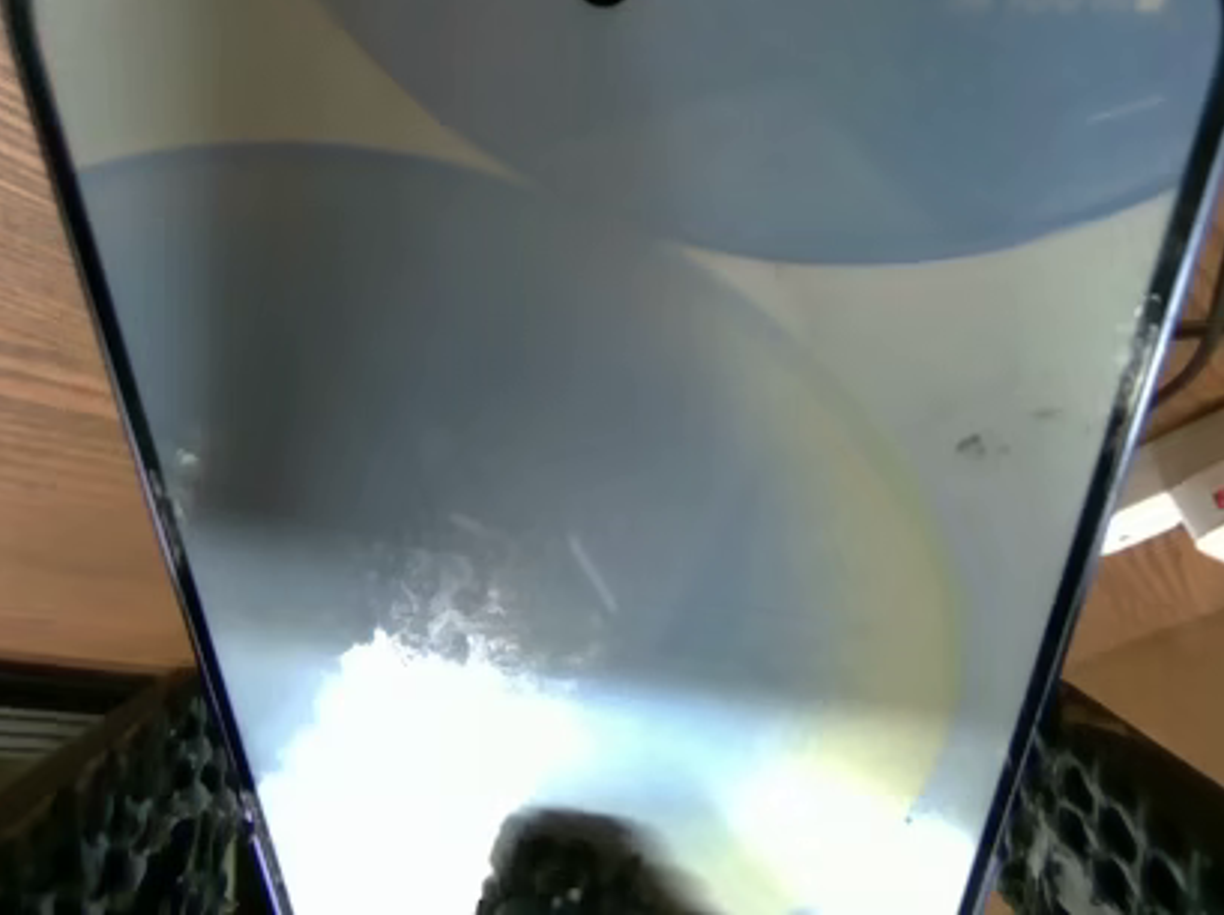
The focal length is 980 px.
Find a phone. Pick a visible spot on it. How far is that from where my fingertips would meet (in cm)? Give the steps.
Where the fingertips would meet: pixel (624, 722), depth ≈ 9.5 cm
Phone: pixel (635, 207), depth ≈ 6.3 cm
Ahead = object depth - fingertip depth = 6.3 - 9.5 = -3.2 cm
Right of the fingertips ≈ 0.1 cm
Down from the fingertips ≈ -4.5 cm
Straight-line distance = √(ahead² + right² + down²) = √((-3.2)² + 0.1² + (-4.5)²) = 5.5 cm
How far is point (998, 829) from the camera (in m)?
0.09
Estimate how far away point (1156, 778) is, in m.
0.07
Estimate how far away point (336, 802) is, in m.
0.10
